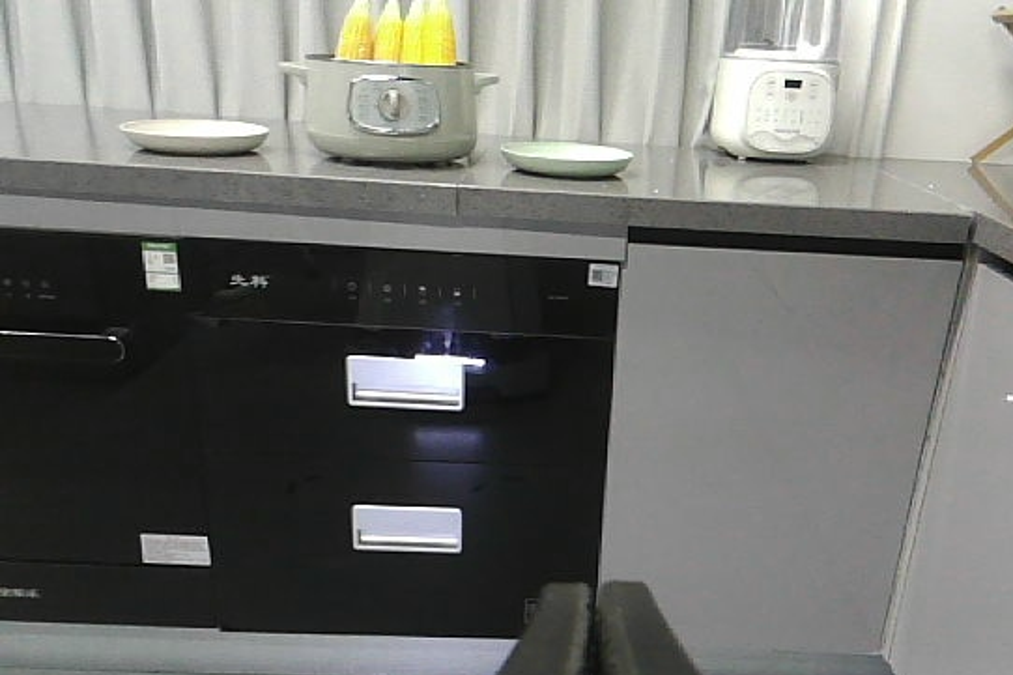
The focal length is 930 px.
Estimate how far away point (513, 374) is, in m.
1.322
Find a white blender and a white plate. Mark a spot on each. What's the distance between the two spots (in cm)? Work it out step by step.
White blender: at (778, 66), depth: about 156.1 cm
White plate: at (230, 141), depth: about 128.9 cm
Difference across the image: about 83.4 cm
Depth difference = 156.1 - 128.9 = 27.2 cm
Distance = sqrt(difference across the image^2 + depth difference^2) = sqrt(83.4^2 + 27.2^2) = 87.7 cm
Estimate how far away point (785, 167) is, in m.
1.598
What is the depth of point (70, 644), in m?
1.491
